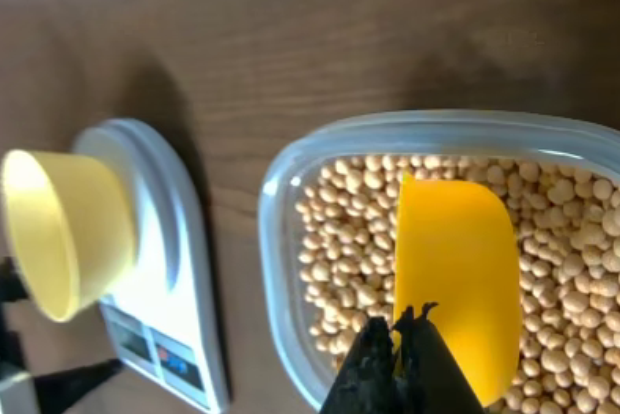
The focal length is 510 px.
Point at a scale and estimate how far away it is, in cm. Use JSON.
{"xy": [158, 307], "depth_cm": 38.3}
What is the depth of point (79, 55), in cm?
44.0
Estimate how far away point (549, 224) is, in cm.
16.5
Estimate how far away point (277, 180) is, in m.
0.198
